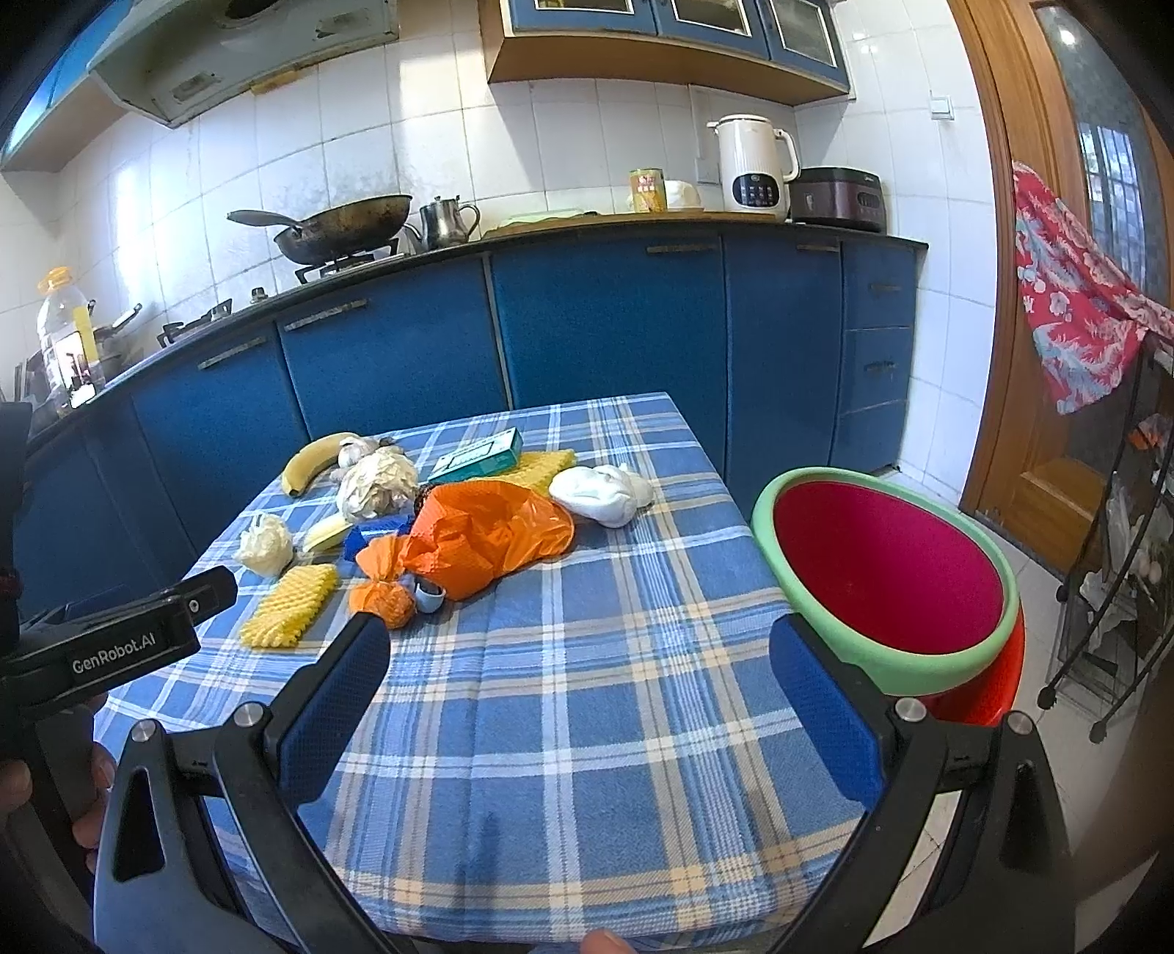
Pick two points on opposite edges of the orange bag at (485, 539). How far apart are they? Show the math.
Physical size: about 7.0 cm
Edges: (459, 483), (502, 575)
Size in pixels = sqrt((502 - 459)^2 + (575 - 483)^2) = 102 px
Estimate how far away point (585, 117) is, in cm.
98.9
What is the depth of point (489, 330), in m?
0.735
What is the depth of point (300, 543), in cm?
37.3
